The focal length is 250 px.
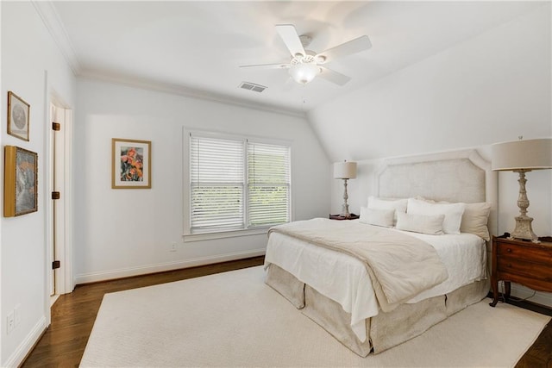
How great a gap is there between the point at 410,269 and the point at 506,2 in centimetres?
229

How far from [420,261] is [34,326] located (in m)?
3.25

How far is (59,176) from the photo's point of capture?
3.04 meters

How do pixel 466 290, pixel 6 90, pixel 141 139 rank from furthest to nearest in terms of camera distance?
pixel 141 139 → pixel 466 290 → pixel 6 90

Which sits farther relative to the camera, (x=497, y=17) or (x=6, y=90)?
(x=497, y=17)

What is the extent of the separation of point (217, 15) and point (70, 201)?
2766 mm

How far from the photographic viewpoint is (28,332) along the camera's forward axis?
1.97m

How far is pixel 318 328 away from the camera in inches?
88.4

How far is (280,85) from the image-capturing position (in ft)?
12.4

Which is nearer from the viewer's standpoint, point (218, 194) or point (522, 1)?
point (522, 1)

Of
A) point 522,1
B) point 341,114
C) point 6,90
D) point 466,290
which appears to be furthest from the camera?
point 341,114

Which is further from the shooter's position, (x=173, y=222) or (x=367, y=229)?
(x=173, y=222)

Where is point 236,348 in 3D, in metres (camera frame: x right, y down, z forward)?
(-0.31, 1.29, 1.98)

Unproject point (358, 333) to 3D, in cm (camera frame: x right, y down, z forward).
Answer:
(61, 111, 188)

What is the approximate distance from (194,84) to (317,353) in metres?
3.67

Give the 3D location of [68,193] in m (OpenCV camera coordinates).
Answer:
(-2.52, 0.12, 3.07)

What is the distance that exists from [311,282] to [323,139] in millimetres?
3461

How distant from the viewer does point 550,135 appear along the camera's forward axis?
8.61 ft

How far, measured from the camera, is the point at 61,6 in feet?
6.98

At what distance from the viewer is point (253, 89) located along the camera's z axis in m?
3.90

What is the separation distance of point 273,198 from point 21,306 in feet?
11.8

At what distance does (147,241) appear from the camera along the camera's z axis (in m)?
3.68

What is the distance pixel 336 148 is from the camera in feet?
16.9
